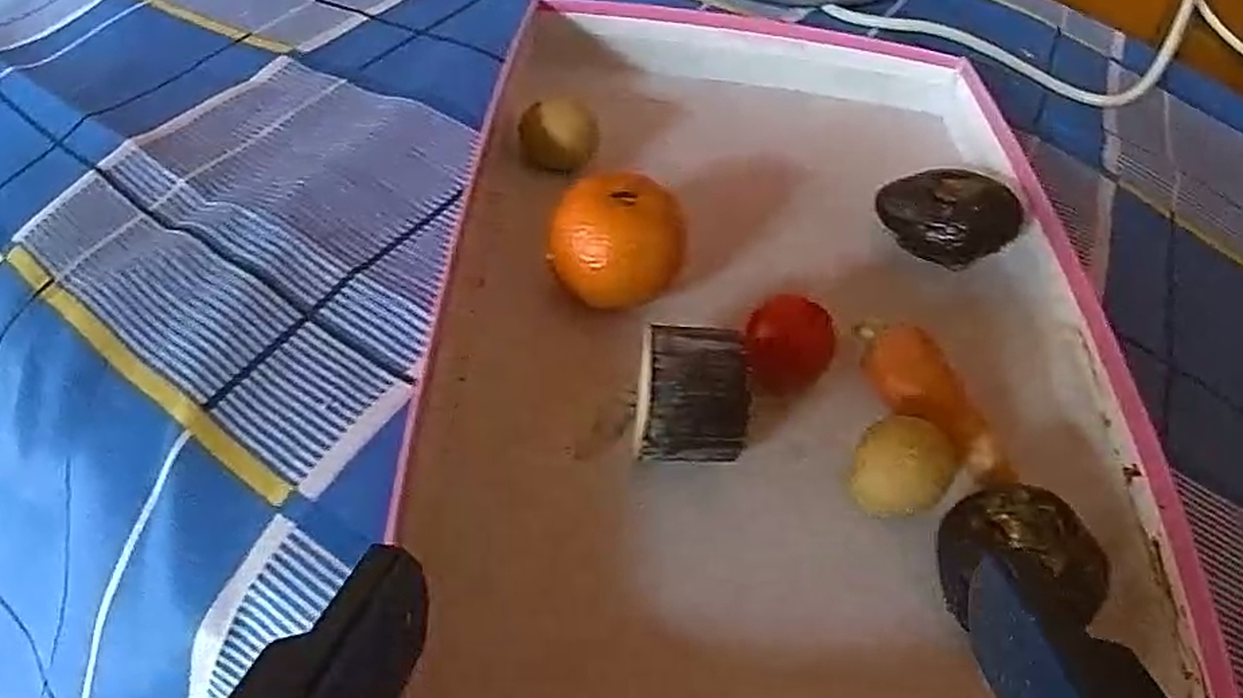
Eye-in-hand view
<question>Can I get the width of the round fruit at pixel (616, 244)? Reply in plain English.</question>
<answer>The estimated width of the round fruit at pixel (616, 244) is 4 cm.</answer>
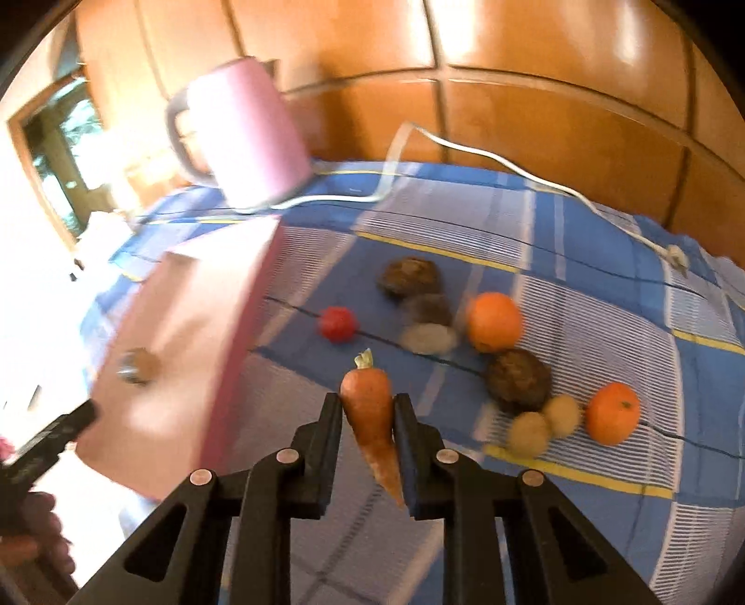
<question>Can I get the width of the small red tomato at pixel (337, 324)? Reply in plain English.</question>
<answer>The estimated width of the small red tomato at pixel (337, 324) is 3 cm.</answer>
